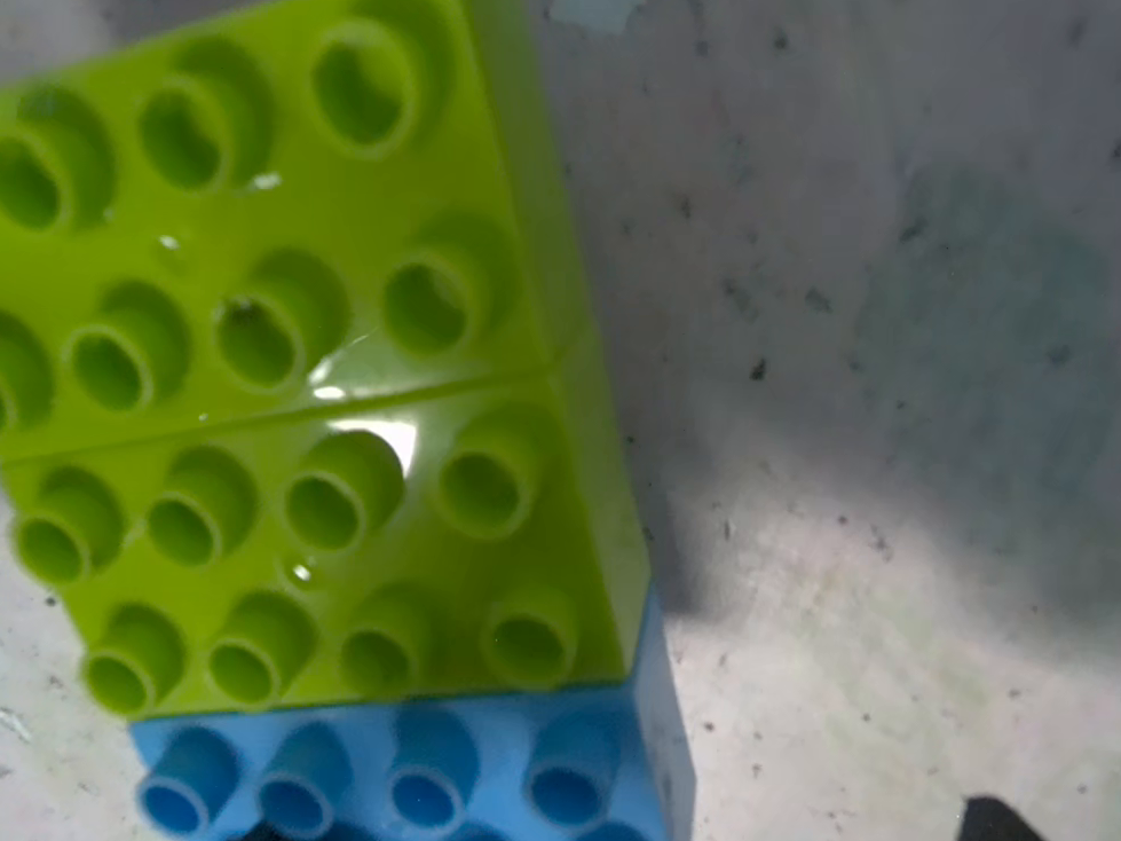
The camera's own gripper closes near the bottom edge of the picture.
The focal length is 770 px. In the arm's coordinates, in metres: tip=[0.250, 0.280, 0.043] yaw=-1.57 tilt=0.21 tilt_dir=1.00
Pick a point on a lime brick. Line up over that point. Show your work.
Lime brick: at (247, 221)
Where the gripper would land: (619, 837)
Offset right in the picture ≈ -0.031 m
Offset up in the picture ≈ 0.071 m
Picture right, in the arm's axes = (cos(yaw), sin(yaw)) = (cos(-1.57), sin(-1.57)) = (0.001, -1.000)
Picture up, in the arm's axes = (-sin(yaw), cos(yaw)) = (1.000, 0.001)
Move = offset right · picture right + offset up · picture up = -0.031 · (0.001, -1.000) + 0.071 · (1.000, 0.001) = (0.071, 0.031) m
Target = tip + move = (0.250, 0.280) + (0.071, 0.031) = (0.321, 0.311) m
Length of the move = √(0.071² + 0.031²) = 0.077 m
Lined up already (within 0.02 m)? 0.077 ≥ 0.02, so no
